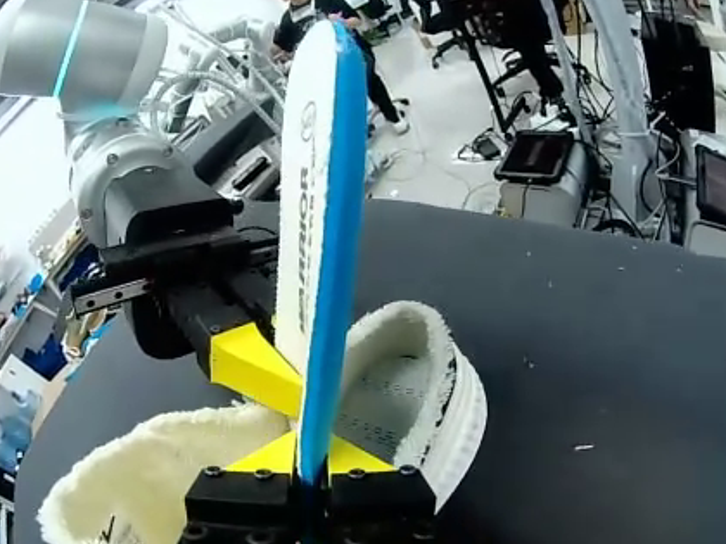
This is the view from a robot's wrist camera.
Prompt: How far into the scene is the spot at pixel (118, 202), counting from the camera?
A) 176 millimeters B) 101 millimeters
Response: A

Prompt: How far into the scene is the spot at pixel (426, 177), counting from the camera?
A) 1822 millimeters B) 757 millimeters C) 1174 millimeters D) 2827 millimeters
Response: A

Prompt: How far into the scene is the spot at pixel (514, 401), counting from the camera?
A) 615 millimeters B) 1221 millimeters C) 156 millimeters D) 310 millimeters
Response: C

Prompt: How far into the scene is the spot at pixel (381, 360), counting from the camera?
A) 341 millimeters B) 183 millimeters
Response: B

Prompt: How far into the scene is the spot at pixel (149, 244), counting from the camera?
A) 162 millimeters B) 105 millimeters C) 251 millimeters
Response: A

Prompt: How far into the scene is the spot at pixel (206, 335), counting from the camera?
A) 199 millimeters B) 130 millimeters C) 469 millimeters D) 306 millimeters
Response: B

